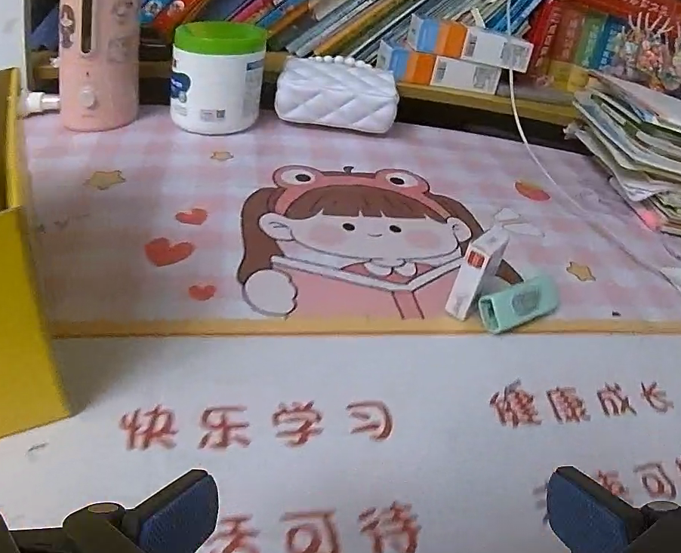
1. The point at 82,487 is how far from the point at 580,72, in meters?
0.846 m.
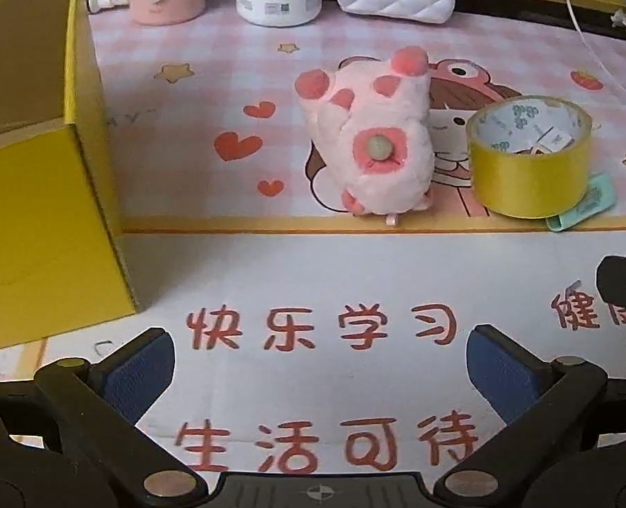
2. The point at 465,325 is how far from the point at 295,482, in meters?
0.220 m.
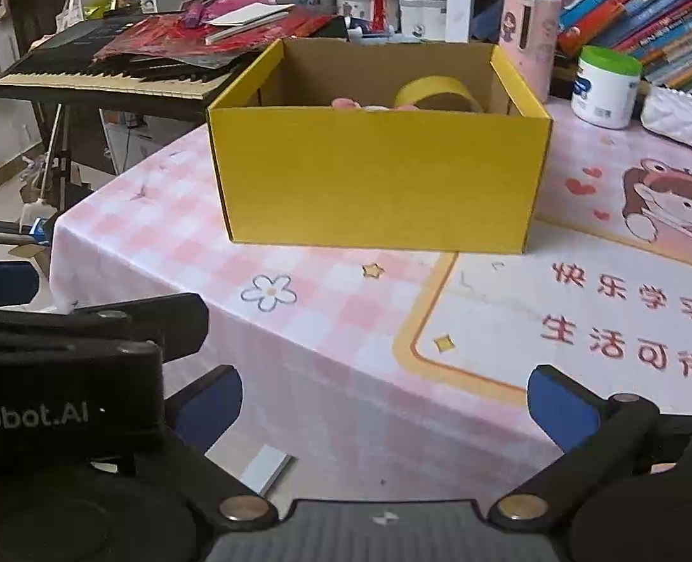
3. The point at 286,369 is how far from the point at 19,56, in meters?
2.658 m.
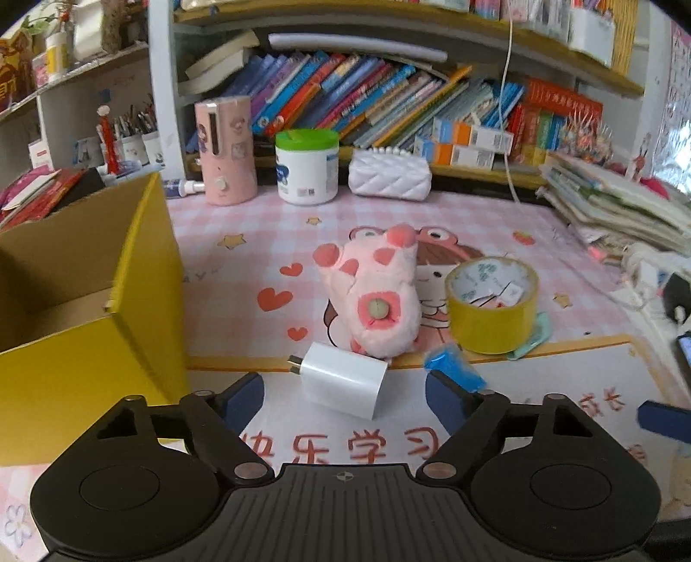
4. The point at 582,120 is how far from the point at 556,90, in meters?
0.086 m.
